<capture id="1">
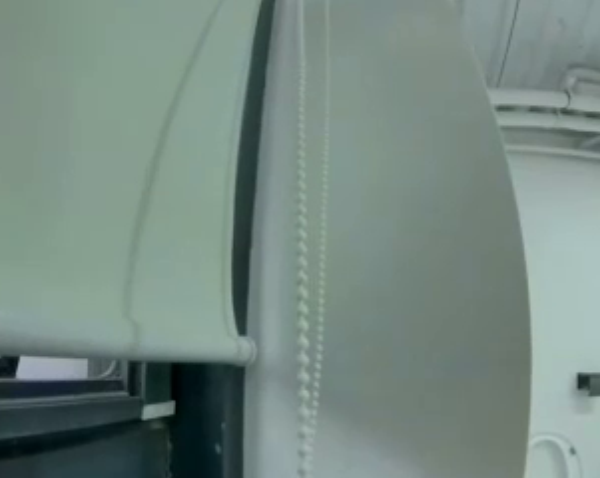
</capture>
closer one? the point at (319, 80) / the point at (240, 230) The point at (240, 230), it seems.
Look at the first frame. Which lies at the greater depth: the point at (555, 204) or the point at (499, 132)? I'd go with the point at (555, 204).
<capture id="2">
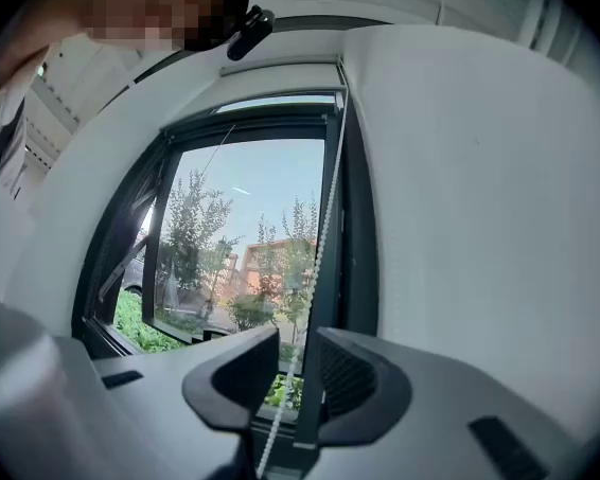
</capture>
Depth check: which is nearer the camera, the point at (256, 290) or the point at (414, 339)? It looks like the point at (414, 339) is nearer.
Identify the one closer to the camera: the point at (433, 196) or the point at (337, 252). That's the point at (433, 196).
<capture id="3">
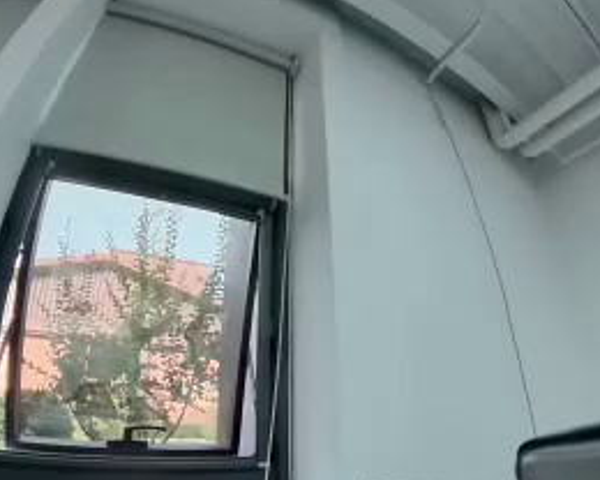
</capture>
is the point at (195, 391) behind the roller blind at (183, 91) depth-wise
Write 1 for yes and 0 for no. 0
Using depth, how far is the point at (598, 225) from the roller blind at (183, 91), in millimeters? Looks like 1944 mm.
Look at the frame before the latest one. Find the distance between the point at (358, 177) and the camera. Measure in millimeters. 268 mm.
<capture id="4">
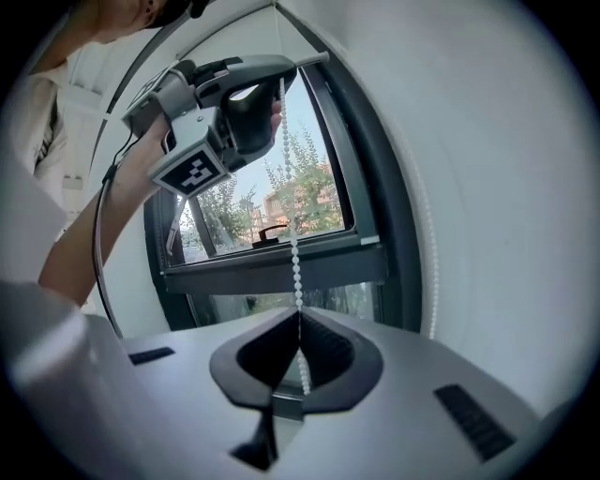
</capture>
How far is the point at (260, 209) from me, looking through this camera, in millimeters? Looks like 526 mm.
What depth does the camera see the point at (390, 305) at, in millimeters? 241 mm from the camera.
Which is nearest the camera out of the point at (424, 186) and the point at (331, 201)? The closer one is the point at (424, 186).
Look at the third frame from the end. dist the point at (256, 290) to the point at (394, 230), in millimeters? They're about 379 mm apart.
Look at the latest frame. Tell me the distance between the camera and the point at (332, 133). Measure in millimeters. Its depth is about 232 mm.
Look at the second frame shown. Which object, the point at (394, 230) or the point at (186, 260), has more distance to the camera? The point at (186, 260), it's more distant.
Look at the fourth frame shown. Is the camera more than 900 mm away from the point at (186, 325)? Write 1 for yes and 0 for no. 0
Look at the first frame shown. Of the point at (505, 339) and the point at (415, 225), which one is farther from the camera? The point at (415, 225) is the more distant one.
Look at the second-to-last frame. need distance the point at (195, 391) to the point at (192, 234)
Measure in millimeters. I get 480 mm.
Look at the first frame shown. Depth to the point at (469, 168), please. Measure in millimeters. The point at (469, 168) sits about 243 mm away.
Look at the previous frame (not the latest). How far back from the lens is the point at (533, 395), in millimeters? The point at (533, 395) sits about 979 mm away.
